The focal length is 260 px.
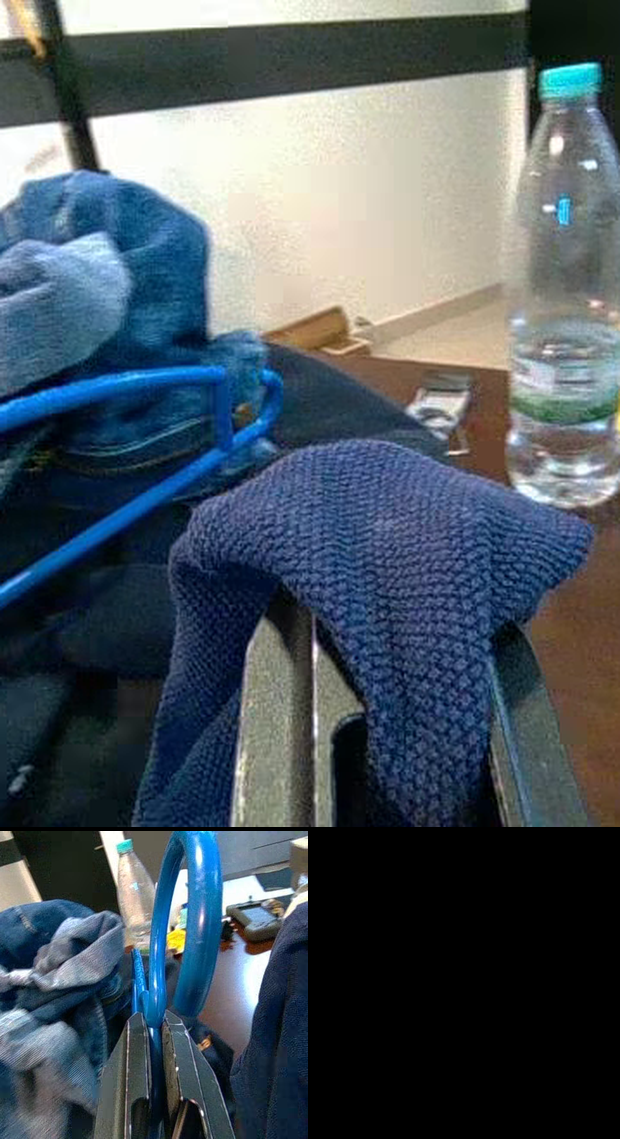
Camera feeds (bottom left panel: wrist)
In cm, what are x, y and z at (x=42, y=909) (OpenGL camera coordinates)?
(-9.7, 6.6, -22.1)

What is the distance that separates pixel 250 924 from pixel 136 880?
245mm

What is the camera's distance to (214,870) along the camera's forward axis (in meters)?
0.069

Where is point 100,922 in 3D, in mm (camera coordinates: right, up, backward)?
(-37, 43, -178)

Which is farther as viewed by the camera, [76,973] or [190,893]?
[76,973]

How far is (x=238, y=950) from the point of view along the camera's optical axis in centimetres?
50.2

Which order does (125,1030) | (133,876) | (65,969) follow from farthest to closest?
(133,876) → (65,969) → (125,1030)

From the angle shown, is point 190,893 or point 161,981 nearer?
point 190,893

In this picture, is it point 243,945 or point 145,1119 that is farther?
point 243,945

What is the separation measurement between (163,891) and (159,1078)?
0.245 ft

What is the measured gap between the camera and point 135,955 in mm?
175

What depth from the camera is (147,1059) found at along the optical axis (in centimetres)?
7.6

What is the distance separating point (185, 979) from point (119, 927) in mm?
114

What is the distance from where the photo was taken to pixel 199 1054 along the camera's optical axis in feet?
0.261

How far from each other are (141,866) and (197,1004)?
0.420 m

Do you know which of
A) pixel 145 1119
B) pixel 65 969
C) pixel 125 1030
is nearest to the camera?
pixel 145 1119

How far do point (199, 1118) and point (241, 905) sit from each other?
62.9cm

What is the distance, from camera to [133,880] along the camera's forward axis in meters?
0.441

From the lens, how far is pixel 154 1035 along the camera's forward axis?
0.092 meters

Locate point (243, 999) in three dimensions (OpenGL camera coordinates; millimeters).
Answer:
(125, -21, -376)

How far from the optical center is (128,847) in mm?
433

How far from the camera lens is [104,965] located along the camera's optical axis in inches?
6.55
